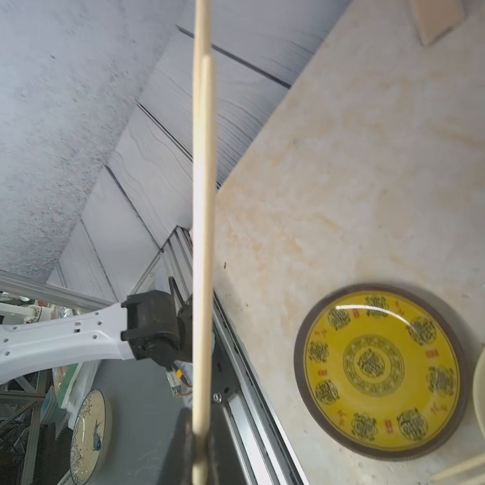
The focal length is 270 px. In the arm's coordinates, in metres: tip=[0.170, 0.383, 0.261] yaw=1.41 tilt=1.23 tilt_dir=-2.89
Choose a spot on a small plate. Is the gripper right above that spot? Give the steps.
Small plate: pixel (381, 372)
Going straight down, the gripper lands at: (416, 437)
Gap right in the picture ~ -0.012 m
Gap up in the picture ~ 0.051 m
Picture right, in the arm's axes = (cos(yaw), sin(yaw)) = (cos(1.41), sin(1.41)) = (0.160, 0.987)
Picture up, in the arm's axes = (-sin(yaw), cos(yaw)) = (-0.987, 0.160)
Move = gap right * picture right + gap up * picture up = -0.012 * (0.160, 0.987) + 0.051 * (-0.987, 0.160) = (-0.052, -0.004) m
Target = tip + move = (0.170, 0.383) + (-0.052, -0.004) = (0.118, 0.379) m
Distance to move = sqrt((-0.052)**2 + (-0.004)**2) = 0.052 m
Lined up (within 0.02 m)? 0.052 >= 0.02, so no
